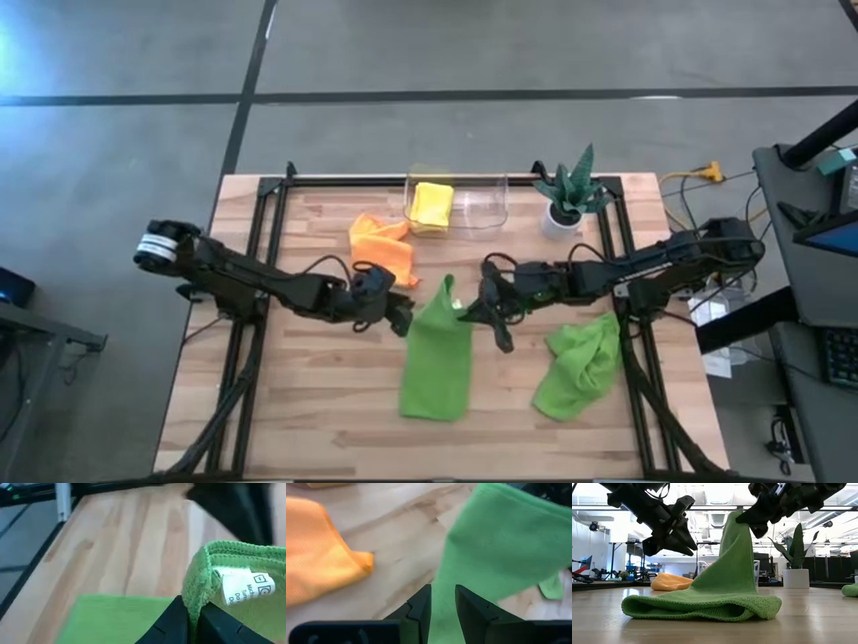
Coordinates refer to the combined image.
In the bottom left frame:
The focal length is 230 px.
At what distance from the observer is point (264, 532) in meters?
0.199

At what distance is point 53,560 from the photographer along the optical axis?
440mm

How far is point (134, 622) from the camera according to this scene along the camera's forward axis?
0.298m

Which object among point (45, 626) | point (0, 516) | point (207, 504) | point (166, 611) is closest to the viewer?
point (166, 611)

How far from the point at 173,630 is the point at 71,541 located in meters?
0.432

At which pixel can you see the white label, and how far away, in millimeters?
(246, 587), 95 millimeters

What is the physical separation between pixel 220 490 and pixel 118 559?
238 millimetres

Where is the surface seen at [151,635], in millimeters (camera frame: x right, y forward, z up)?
(3, 67, -21)

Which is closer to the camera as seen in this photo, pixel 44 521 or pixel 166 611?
pixel 166 611

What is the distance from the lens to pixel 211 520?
409 mm

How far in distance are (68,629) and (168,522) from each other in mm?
247

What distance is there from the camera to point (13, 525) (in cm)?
243.5

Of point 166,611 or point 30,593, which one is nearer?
point 166,611

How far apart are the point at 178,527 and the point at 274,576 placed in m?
0.328

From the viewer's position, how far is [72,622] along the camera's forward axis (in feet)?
1.077

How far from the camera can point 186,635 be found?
72mm

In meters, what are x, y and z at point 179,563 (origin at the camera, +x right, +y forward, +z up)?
(0.056, 0.353, 0.001)

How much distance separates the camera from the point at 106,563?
0.398m
